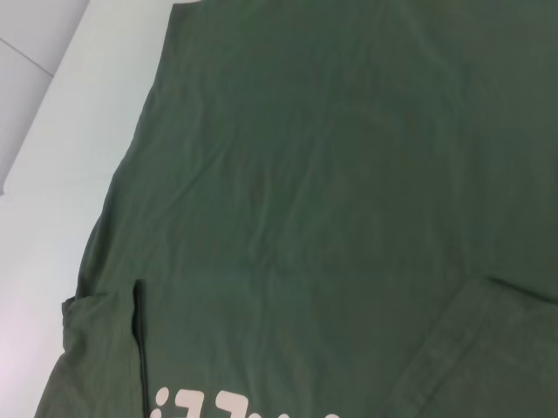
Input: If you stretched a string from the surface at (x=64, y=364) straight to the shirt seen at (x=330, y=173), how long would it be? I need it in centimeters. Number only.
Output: 30.1
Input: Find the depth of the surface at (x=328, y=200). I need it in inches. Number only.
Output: 15.7
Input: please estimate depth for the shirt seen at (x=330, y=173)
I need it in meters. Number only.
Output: 0.411
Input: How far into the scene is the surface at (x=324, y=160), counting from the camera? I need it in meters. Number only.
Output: 0.422
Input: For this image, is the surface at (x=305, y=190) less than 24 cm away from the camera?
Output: no
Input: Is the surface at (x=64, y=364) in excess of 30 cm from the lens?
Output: yes
